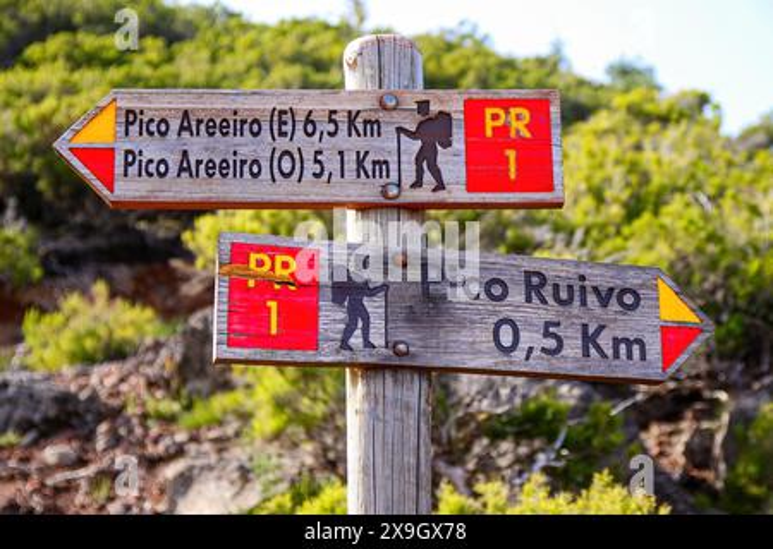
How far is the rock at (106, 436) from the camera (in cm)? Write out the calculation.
Edge pixels: (106, 419), (106, 451)
Real span ≈ 26.7 cm
Span in the image = 451 - 419 = 32 px
Focal length ≈ 1030 px
Depth = focal length · real span / span in the image = 1030 · 26.7 / 32 = 859.4 cm
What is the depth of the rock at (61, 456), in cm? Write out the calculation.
Edge pixels: (41, 455), (77, 454)
Real span ≈ 29.5 cm
Span in the image = √((77 - 41)² + (455 - 454)²) = 36 px
Depth = focal length · real span / span in the image = 1030 · 29.5 / 36 = 844.0 cm
